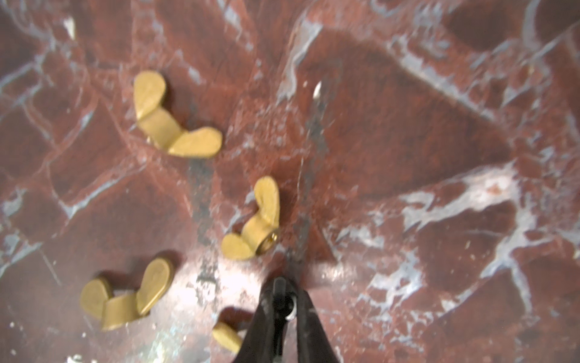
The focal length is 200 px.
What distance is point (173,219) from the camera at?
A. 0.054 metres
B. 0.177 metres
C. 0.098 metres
C
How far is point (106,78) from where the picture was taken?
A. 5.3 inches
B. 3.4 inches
B
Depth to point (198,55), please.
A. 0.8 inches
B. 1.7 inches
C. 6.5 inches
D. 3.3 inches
D
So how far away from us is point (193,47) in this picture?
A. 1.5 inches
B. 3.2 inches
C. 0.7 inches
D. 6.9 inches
B
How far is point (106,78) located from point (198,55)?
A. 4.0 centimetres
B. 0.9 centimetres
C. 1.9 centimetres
A
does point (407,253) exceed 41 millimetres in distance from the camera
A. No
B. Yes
B
